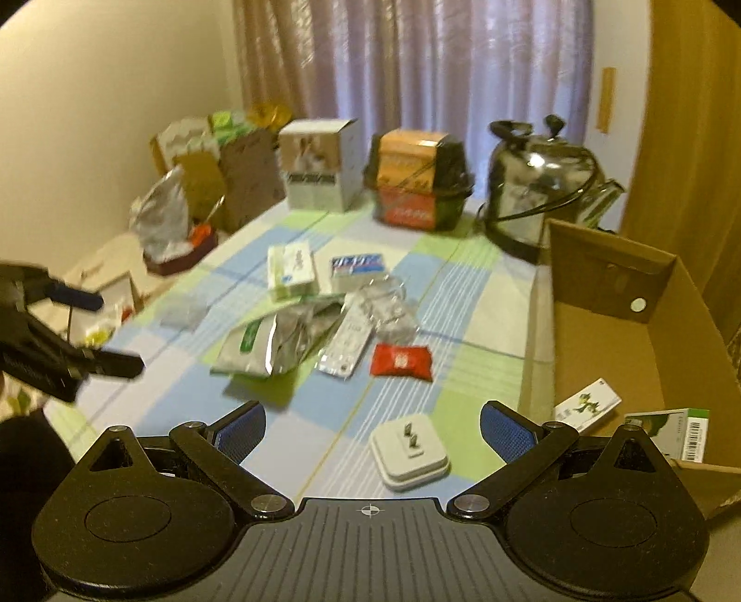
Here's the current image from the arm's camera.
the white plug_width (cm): 6
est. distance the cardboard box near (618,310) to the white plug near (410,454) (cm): 39
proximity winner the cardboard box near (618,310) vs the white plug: white plug
